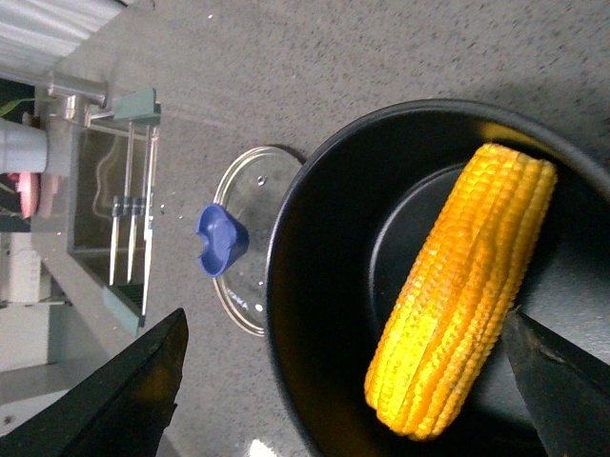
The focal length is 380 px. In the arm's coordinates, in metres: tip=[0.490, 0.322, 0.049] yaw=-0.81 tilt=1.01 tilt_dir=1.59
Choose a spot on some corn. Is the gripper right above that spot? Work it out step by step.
Corn: pixel (457, 287)
Where the gripper would land: (499, 298)
Offset right in the image ≈ -0.015 m
Offset up in the image ≈ 0.005 m
Image right, in the arm's axes = (cos(yaw), sin(yaw)) = (cos(-0.81), sin(-0.81)) = (0.689, -0.724)
Image up, in the arm's axes = (-sin(yaw), cos(yaw)) = (0.724, 0.689)
Move = offset right · image right + offset up · image up = -0.015 · (0.689, -0.724) + 0.005 · (0.724, 0.689) = (-0.007, 0.014) m
Target = tip + move = (0.490, 0.322) + (-0.007, 0.014) = (0.483, 0.336) m
Distance to move = √((-0.007)² + 0.014²) = 0.016 m
Lined up (within 0.02 m)? 0.016 < 0.02, so yes
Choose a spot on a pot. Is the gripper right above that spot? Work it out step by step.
Pot: pixel (305, 287)
Where the gripper would land: (499, 298)
Offset right in the image ≈ -0.105 m
Offset up in the image ≈ 0.000 m
Image right, in the arm's axes = (cos(yaw), sin(yaw)) = (cos(-0.81), sin(-0.81)) = (0.689, -0.724)
Image up, in the arm's axes = (-sin(yaw), cos(yaw)) = (0.724, 0.689)
Move = offset right · image right + offset up · image up = -0.105 · (0.689, -0.724) + 0.000 · (0.724, 0.689) = (-0.072, 0.076) m
Target = tip + move = (0.490, 0.322) + (-0.072, 0.076) = (0.418, 0.398) m
Distance to move = √((-0.072)² + 0.076²) = 0.105 m
Lined up (within 0.02 m)? 0.105 ≥ 0.02, so no
